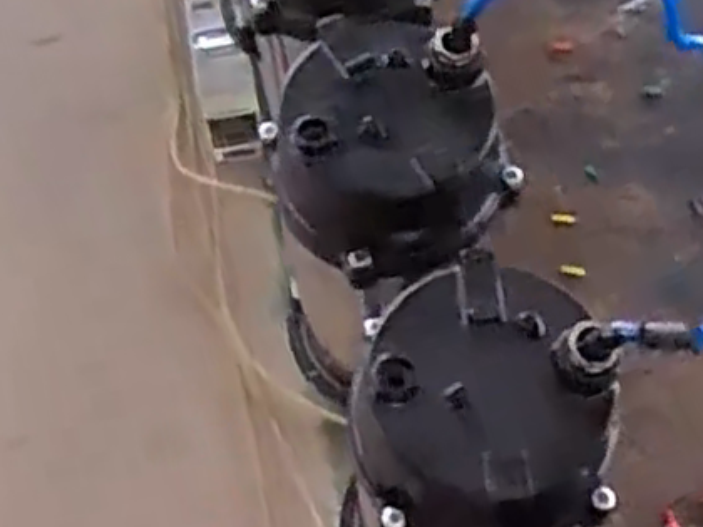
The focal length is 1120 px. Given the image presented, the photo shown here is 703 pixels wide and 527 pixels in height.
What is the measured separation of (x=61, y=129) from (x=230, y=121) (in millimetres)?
310

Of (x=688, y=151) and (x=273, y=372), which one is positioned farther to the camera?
(x=273, y=372)

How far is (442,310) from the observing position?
1.644ft

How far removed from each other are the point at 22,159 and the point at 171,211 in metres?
0.265

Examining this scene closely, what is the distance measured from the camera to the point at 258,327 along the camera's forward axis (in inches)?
67.95

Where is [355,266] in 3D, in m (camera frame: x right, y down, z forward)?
(0.003, 0.002, 0.575)

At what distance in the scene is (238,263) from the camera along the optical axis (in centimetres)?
175.5

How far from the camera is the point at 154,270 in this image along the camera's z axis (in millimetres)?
1862

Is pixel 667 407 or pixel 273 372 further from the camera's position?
pixel 273 372

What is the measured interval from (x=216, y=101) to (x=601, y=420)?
1278 mm

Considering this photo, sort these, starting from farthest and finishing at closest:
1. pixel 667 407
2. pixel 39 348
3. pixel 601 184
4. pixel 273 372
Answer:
pixel 39 348 → pixel 273 372 → pixel 601 184 → pixel 667 407

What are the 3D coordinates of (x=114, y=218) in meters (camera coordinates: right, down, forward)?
(-0.386, -0.074, 1.869)

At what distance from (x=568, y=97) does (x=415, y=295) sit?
0.426 m

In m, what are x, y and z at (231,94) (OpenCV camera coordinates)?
(-0.176, -0.252, 1.682)

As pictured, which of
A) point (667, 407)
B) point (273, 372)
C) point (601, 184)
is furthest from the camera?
point (273, 372)

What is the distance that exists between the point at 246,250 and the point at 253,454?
31.8 centimetres

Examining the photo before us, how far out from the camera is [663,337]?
43.1 centimetres

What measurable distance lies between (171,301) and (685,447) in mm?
1225

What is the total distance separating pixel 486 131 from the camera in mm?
551

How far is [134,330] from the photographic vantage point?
1901 mm

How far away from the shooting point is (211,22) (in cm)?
171.3

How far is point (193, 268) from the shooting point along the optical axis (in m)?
1.814

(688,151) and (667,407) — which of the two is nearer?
(667,407)
